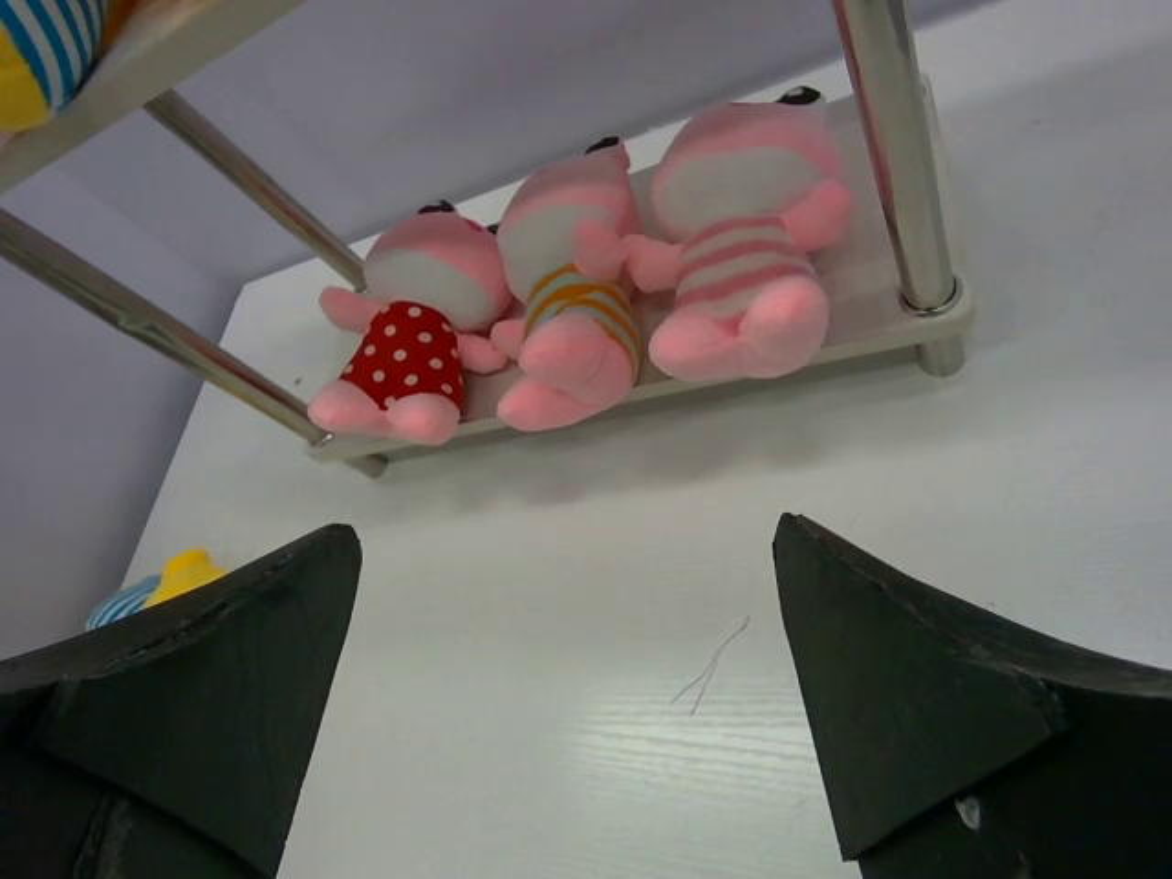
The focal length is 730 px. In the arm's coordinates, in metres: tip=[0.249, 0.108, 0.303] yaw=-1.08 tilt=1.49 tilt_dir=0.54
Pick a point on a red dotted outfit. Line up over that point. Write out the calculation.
Red dotted outfit: pixel (409, 356)
Spot straight below the gripper: (869, 768)
Gap right in the image: about -0.212 m
Gap up in the image: about 0.254 m
Image right, in the arm's axes = (cos(yaw), sin(yaw)) = (cos(-1.08), sin(-1.08)) = (0.471, -0.882)
Image up, in the arm's axes = (-sin(yaw), cos(yaw)) = (0.882, 0.471)
Move = gap right * image right + gap up * image up = -0.212 * (0.471, -0.882) + 0.254 * (0.882, 0.471) = (0.124, 0.307) m
Target = tip + move = (0.249, 0.108) + (0.124, 0.307) = (0.373, 0.415) m
Length of the move = sqrt(0.124^2 + 0.307^2) = 0.331 m
Already lined up (within 0.02 m)? 0.331 >= 0.02, so no
